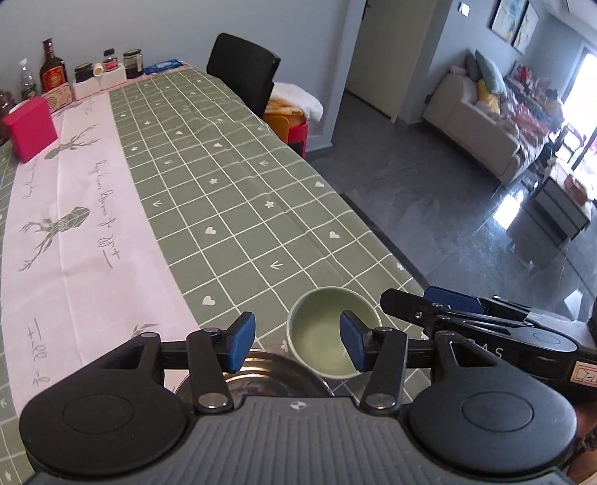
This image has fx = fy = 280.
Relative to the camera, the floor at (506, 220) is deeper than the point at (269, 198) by 1.35 meters.
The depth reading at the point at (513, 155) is 1.69 meters.
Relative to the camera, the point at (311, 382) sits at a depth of 0.19 meters.
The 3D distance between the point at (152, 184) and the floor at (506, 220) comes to 2.30 meters.
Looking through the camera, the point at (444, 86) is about 1.96 meters away.
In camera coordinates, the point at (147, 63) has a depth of 0.77 meters.
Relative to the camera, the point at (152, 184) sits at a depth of 0.42 meters.
